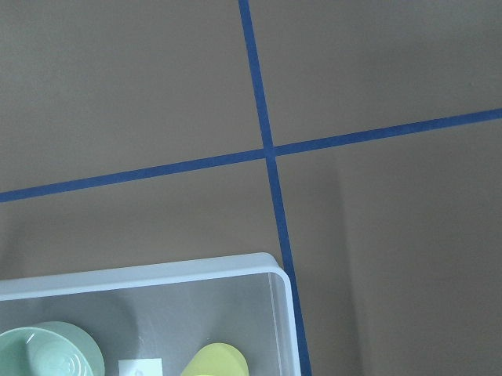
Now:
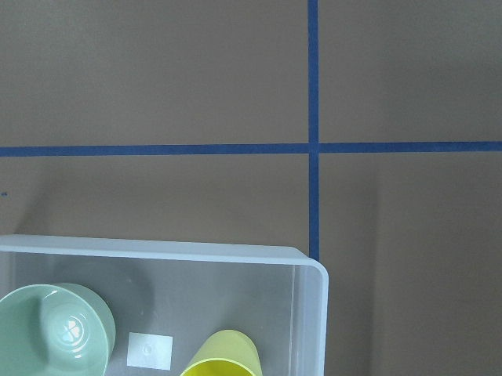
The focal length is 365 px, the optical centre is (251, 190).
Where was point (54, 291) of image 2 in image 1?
[34, 332]
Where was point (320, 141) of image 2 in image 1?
[274, 144]
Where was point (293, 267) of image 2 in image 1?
[268, 272]
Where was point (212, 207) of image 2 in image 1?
[179, 225]
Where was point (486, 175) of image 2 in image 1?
[442, 152]
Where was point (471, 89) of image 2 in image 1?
[413, 70]
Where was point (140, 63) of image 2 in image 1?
[87, 95]
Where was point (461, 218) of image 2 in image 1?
[424, 198]
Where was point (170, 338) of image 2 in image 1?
[159, 360]
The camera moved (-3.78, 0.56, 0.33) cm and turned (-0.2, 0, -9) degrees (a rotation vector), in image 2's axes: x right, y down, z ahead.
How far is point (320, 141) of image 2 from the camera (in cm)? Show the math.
In image 1: (274, 144)
Lens distortion: small
Corrected for the turn = (274, 144) rotated by (0.2, 0, 9) degrees = (281, 147)
Parallax in x = 281 - 320 = -39 px
Pixels from centre = 281 - 251 = 30 px
Depth = (focal length × move right - pixels from centre × move ahead) / parallax = (365 × (-3.78) - 30 × 0.33) / (-39) = (-1379.7 - 9.9) / (-39) = -1389.6 / (-39) = 35.6 cm
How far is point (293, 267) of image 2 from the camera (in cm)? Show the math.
In image 1: (268, 272)
Lens distortion: small
Corrected for the turn = (268, 272) rotated by (0.2, 0, 9) degrees = (255, 272)
Parallax in x = 255 - 293 = -38 px
Pixels from centre = 255 - 251 = 4 px
Depth = (focal length × move right - pixels from centre × move ahead) / parallax = (365 × (-3.78) - 4 × 0.33) / (-38) = (-1379.7 - 1.32) / (-38) = -1381.02 / (-38) = 36.3 cm
